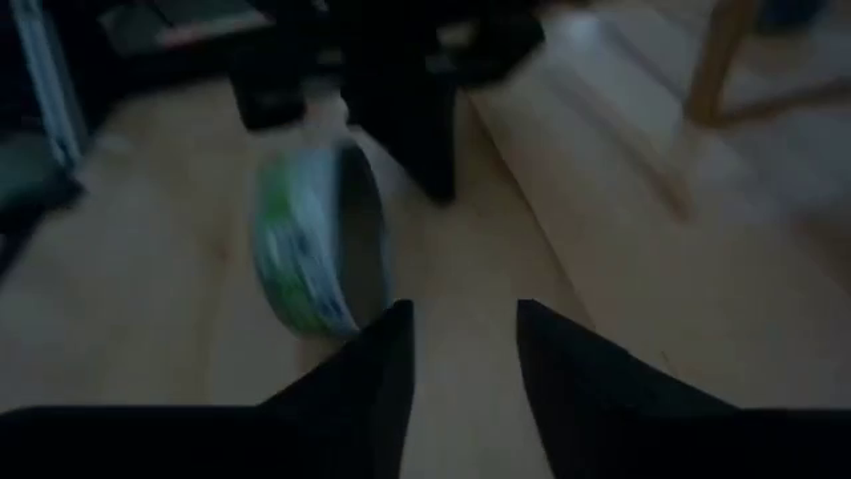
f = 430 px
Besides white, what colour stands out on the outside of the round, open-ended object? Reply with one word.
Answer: Green
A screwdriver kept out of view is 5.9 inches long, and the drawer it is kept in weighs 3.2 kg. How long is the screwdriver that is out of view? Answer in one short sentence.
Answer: The screwdriver is 5.9 inches long.
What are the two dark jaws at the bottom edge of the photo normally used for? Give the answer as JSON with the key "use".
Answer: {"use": "gripping and holding objects"}
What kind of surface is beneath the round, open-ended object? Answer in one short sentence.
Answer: A wooden-looking surface is beneath the round object.
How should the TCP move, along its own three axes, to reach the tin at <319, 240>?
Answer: 1.9 inches to the left; 0.1 inches up; 1.8 inches forward
